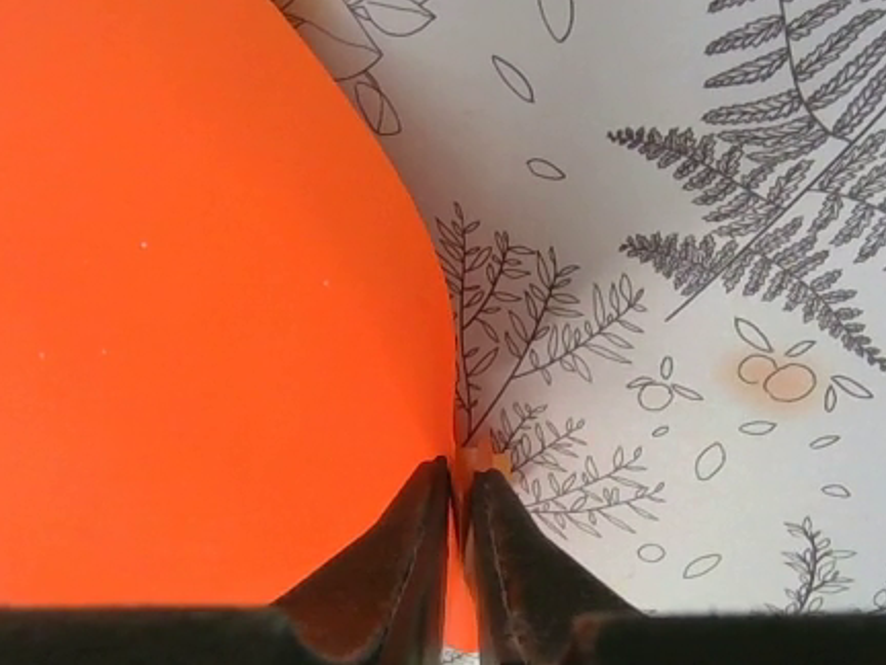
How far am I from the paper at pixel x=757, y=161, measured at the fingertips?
74 mm.
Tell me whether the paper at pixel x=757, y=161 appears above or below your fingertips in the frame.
Above.
